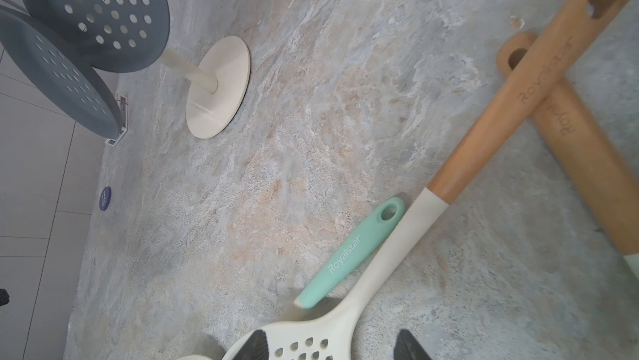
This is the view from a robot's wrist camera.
(1) how far till the fingertips are even with the mint green handle at [372, 232]
Solution: About 0.096 metres
(2) Test item: indicate whether the mint green handle at [372, 232] is located left or right of the gripper.
Solution: Right
